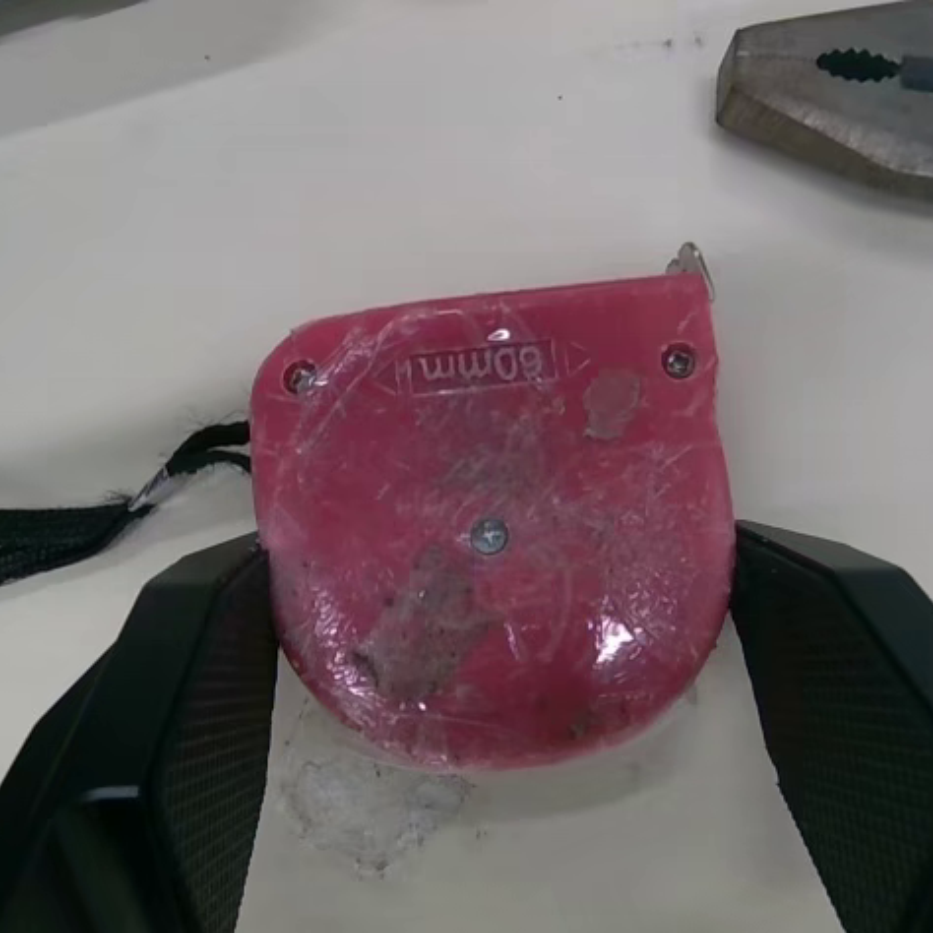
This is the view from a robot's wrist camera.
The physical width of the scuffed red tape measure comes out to 54 mm.
